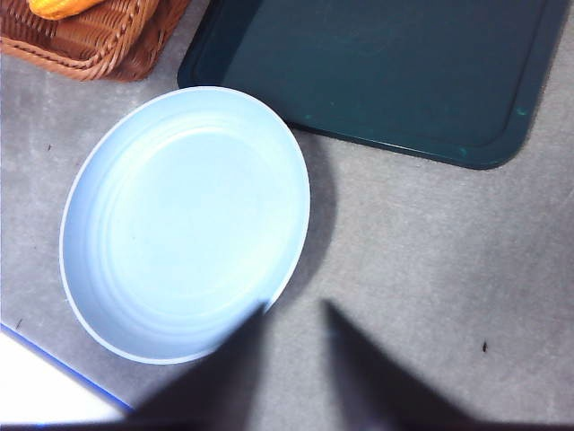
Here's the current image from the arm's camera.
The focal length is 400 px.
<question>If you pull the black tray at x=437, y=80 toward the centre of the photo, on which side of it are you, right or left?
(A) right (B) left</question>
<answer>B</answer>
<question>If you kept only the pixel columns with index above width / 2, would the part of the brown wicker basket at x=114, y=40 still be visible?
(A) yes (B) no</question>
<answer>B</answer>
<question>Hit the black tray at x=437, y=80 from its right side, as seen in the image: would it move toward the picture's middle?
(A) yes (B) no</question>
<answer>A</answer>
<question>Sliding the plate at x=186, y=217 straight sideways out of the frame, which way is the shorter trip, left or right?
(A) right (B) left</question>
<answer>B</answer>
